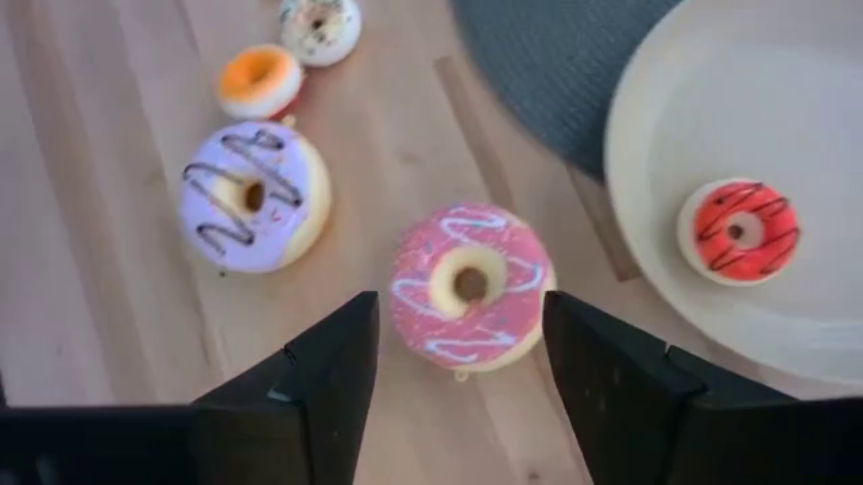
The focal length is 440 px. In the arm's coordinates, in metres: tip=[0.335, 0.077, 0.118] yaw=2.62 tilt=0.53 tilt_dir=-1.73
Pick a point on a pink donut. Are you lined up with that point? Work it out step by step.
Pink donut: at (469, 286)
Going straight down, the gripper lands at: (497, 309)
Error right in the picture ≈ -0.015 m
Error up in the picture ≈ 0.011 m
Picture right, in the arm's axes = (cos(yaw), sin(yaw)) = (cos(2.62), sin(2.62)) = (-0.867, 0.498)
Picture up, in the arm's axes = (-sin(yaw), cos(yaw)) = (-0.498, -0.867)
Move = error right × picture right + error up × picture up = -0.015 × (-0.867, 0.498) + 0.011 × (-0.498, -0.867) = (0.008, -0.017) m
Target = tip + move = (0.335, 0.077) + (0.008, -0.017) = (0.343, 0.060) m
Distance to move = √(0.008² + (-0.017)²) = 0.019 m
Lined up (within 0.02 m)? 0.019 < 0.02, so yes
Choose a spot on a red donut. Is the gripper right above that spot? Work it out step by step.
Red donut: at (738, 231)
Going straight down, the gripper lands at: (497, 309)
Error right in the picture ≈ 0.109 m
Error up in the picture ≈ 0.036 m
Picture right, in the arm's axes = (cos(yaw), sin(yaw)) = (cos(2.62), sin(2.62)) = (-0.867, 0.498)
Picture up, in the arm's axes = (-sin(yaw), cos(yaw)) = (-0.498, -0.867)
Move = error right × picture right + error up × picture up = 0.109 × (-0.867, 0.498) + 0.036 × (-0.498, -0.867) = (-0.112, 0.023) m
Target = tip + move = (0.335, 0.077) + (-0.112, 0.023) = (0.223, 0.100) m
Distance to move = √((-0.112)² + 0.023²) = 0.114 m
Lined up (within 0.02 m)? 0.114 ≥ 0.02, so no
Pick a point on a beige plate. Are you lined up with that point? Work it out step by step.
Beige plate: at (647, 135)
Going straight down, the gripper lands at: (497, 309)
Error right in the picture ≈ 0.076 m
Error up in the picture ≈ 0.087 m
Picture right, in the arm's axes = (cos(yaw), sin(yaw)) = (cos(2.62), sin(2.62)) = (-0.867, 0.498)
Picture up, in the arm's axes = (-sin(yaw), cos(yaw)) = (-0.498, -0.867)
Move = error right × picture right + error up × picture up = 0.076 × (-0.867, 0.498) + 0.087 × (-0.498, -0.867) = (-0.109, -0.038) m
Target = tip + move = (0.335, 0.077) + (-0.109, -0.038) = (0.226, 0.039) m
Distance to move = √((-0.109)² + (-0.038)²) = 0.115 m
Lined up (within 0.02 m)? 0.115 ≥ 0.02, so no
